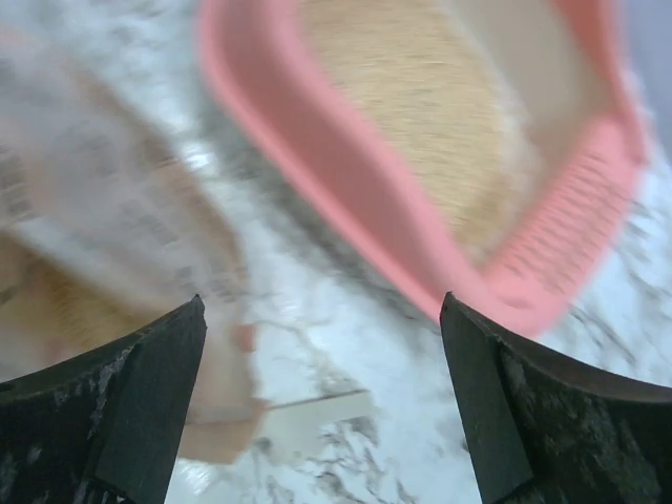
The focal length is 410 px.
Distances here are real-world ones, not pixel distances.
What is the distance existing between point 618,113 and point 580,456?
38.5cm

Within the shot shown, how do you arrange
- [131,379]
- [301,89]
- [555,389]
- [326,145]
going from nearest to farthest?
[555,389]
[131,379]
[301,89]
[326,145]

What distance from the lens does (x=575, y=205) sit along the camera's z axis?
1.137 feet

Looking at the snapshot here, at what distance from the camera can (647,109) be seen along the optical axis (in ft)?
1.659

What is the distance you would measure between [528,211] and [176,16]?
0.337m

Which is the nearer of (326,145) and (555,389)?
(555,389)

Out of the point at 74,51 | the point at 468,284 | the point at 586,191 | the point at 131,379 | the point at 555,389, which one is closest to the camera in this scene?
the point at 555,389

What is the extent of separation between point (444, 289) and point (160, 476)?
0.219 m

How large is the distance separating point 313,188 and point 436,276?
0.336 feet

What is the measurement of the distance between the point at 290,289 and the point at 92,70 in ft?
0.754

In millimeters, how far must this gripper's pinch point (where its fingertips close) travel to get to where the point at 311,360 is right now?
224

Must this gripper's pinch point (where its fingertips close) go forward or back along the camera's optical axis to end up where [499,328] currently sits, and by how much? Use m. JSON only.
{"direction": "back", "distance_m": 0.038}

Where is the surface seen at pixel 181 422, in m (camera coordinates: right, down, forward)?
(-0.048, 0.052, 0.125)

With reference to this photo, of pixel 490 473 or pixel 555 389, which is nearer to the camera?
pixel 555 389

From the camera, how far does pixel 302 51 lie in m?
0.212

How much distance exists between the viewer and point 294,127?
9.70 inches

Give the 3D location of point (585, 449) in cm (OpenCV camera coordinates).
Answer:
(3.8, 3.0, 6.2)

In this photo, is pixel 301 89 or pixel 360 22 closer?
pixel 301 89

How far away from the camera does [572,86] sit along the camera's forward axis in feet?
1.254

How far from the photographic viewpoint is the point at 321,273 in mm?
366

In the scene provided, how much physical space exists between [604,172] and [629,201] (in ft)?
0.124

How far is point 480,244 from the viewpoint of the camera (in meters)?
0.408

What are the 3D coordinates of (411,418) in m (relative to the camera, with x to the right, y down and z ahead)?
(0.068, 0.155, 0.389)

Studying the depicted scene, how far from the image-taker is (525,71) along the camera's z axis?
40.2cm

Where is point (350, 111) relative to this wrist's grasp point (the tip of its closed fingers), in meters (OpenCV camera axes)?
(0.012, -0.096, 0.073)

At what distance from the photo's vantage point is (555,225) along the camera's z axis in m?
0.340

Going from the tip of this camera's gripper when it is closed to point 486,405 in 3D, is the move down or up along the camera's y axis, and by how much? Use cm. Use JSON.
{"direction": "down", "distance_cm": 1.9}
